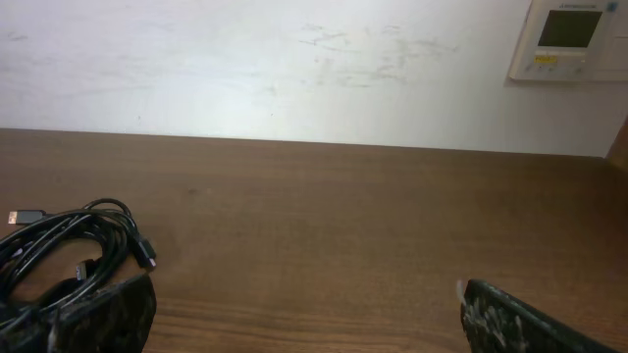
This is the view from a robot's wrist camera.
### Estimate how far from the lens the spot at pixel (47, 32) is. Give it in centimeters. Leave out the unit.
55.5

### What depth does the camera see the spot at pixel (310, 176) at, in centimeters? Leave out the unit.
50.8

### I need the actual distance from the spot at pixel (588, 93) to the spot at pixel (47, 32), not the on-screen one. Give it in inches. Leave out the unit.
38.0

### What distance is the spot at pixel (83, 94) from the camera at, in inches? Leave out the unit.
23.8

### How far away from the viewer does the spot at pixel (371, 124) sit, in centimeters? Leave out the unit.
61.0

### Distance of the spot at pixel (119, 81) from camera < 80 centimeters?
Yes

